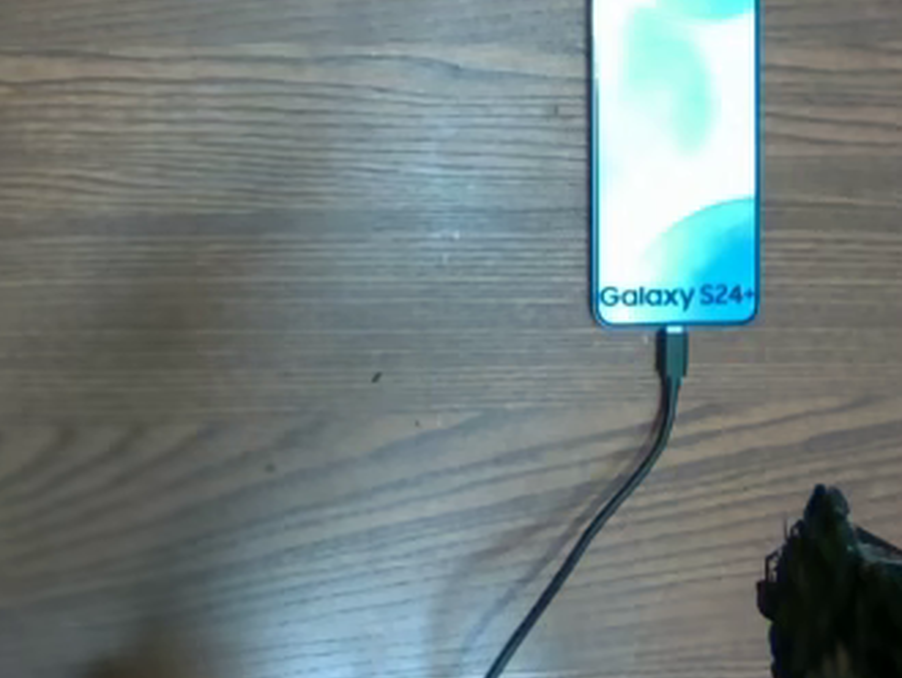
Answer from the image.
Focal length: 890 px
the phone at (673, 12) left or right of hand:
right
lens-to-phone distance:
391 millimetres
